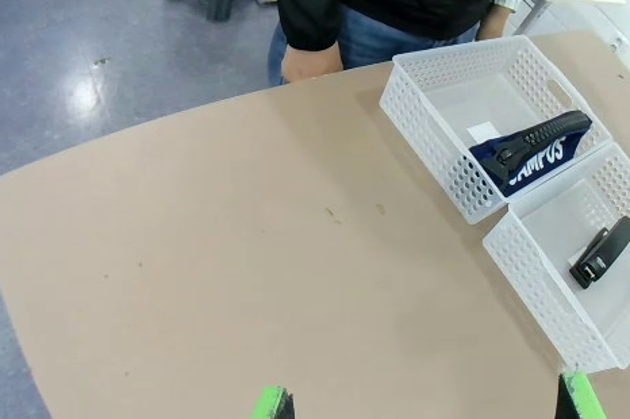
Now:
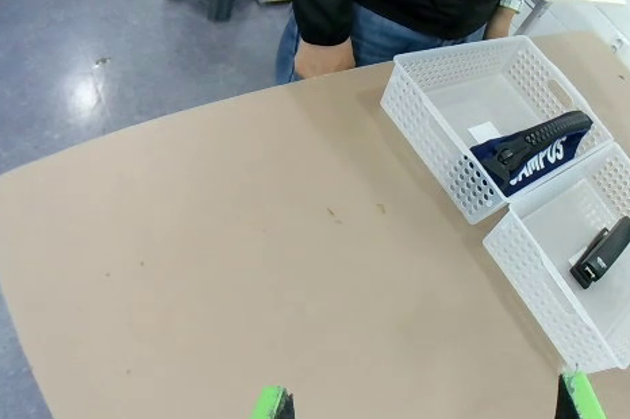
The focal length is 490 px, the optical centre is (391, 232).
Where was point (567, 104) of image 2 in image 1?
[566, 104]
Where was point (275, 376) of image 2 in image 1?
[273, 377]
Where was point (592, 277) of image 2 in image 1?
[592, 277]
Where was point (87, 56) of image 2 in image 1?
[86, 56]
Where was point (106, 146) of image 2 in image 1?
[104, 147]
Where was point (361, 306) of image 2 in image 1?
[360, 306]
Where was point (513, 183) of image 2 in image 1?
[512, 183]
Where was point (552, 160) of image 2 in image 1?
[551, 160]
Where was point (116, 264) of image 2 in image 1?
[115, 265]
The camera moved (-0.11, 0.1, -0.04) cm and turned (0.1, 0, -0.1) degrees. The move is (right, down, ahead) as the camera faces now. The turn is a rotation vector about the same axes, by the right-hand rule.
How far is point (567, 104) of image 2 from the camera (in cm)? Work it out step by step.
Same point in image 1: (566, 104)
Lens distortion: too large to triangulate
Depth: about 68.5 cm
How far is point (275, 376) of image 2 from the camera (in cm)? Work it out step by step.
Same point in image 1: (273, 377)
Lens distortion: too large to triangulate
Depth: about 38.8 cm
